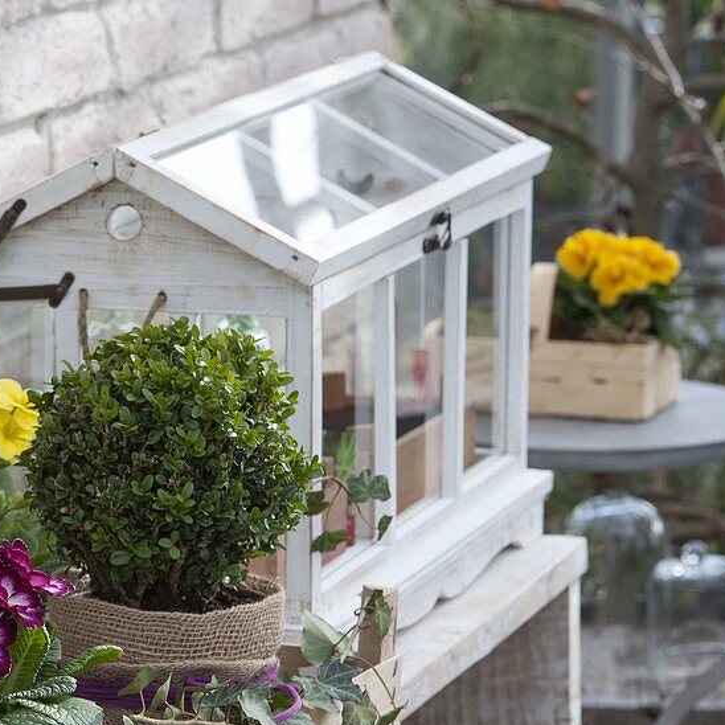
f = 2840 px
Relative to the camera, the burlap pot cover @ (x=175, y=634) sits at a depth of 72 inches.
